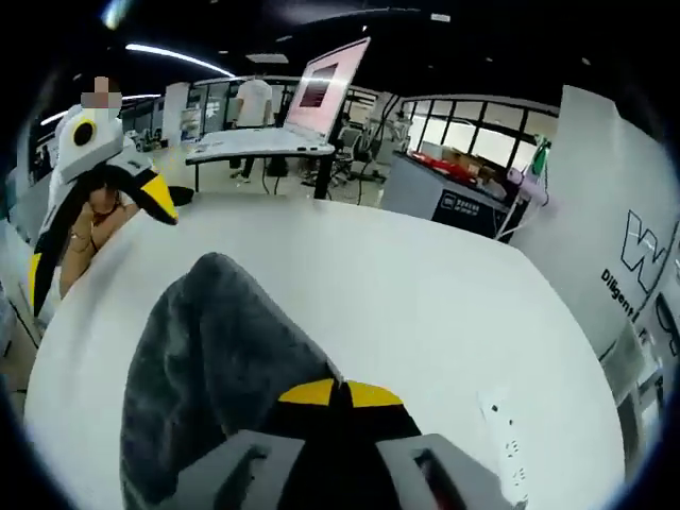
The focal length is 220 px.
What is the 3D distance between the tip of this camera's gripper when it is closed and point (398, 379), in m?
0.093

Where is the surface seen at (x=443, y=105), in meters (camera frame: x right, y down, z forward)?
(2.265, -3.730, 3.489)

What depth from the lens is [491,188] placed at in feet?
5.835

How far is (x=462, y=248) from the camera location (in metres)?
0.483

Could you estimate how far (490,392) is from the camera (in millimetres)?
193

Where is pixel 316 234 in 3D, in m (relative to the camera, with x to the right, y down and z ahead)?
(-0.041, -0.068, 0.370)

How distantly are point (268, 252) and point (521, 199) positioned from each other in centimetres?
227.3

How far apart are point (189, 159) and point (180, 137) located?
6.773 m

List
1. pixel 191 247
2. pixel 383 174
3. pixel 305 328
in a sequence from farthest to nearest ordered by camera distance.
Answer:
pixel 383 174 > pixel 191 247 > pixel 305 328

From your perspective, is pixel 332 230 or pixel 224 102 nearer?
pixel 332 230

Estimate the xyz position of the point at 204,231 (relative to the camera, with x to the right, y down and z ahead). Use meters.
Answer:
(-0.221, -0.072, 0.312)

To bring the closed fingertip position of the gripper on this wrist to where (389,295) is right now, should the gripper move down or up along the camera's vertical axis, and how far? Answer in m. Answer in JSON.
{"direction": "up", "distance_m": 0.028}

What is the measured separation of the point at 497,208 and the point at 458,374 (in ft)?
7.356

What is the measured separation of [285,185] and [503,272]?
2.923 m

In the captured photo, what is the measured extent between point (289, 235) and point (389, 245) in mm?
176

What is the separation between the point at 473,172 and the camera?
1.710m

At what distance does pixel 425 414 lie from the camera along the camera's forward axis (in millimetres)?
168

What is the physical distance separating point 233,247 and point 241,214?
111 millimetres

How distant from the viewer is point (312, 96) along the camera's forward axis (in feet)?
1.291

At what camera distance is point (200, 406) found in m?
0.115

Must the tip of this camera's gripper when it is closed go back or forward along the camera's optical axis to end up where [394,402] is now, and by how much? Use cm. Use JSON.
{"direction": "back", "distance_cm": 4.2}

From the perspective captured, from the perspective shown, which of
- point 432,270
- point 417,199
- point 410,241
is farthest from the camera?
point 417,199

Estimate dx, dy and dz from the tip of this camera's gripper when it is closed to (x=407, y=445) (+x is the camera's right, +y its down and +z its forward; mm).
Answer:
(10, 0, -73)

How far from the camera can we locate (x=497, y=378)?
0.209 m

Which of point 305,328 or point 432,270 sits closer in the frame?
point 305,328

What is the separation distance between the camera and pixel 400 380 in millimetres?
194
